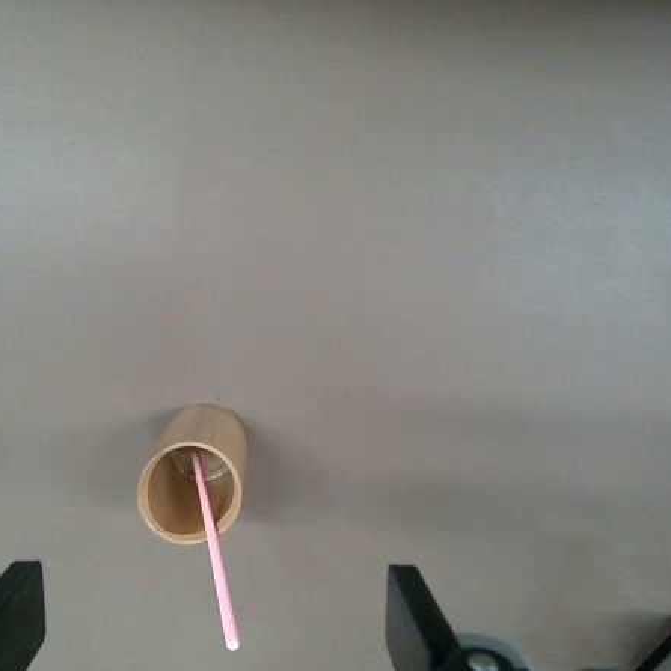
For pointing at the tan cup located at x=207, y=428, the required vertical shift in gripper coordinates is down.
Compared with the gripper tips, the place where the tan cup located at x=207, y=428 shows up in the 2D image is higher.
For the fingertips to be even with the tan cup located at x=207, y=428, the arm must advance 12.2 inches.
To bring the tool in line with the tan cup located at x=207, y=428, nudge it left.
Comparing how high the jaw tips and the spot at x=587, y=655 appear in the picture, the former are higher.
